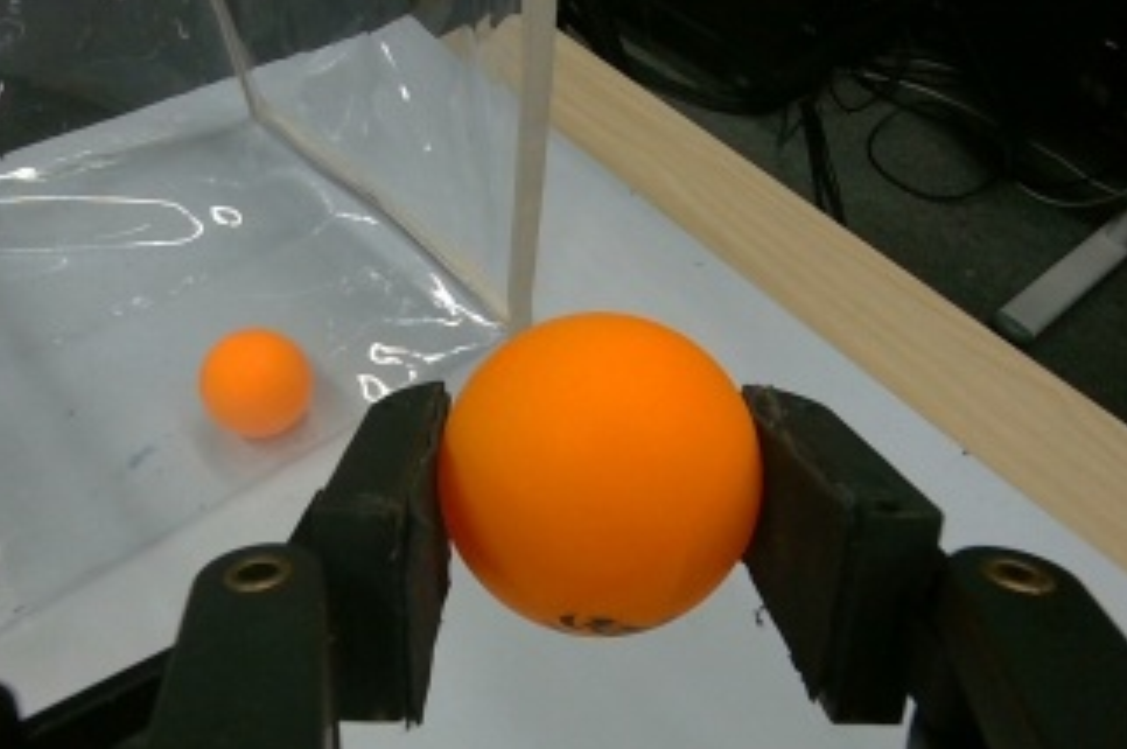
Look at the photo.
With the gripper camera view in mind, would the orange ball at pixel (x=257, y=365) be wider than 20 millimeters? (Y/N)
Y
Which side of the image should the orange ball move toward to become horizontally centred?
right
